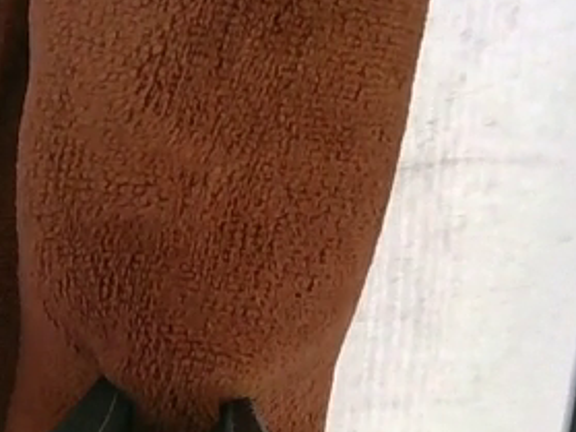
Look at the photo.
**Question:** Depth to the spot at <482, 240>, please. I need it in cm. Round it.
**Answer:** 25

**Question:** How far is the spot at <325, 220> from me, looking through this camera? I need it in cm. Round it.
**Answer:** 13

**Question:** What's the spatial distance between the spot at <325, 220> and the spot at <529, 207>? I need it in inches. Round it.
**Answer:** 6

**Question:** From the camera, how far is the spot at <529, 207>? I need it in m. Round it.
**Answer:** 0.26

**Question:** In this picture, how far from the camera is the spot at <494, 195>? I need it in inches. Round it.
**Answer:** 10

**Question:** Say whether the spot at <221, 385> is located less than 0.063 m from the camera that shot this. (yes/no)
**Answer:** No.

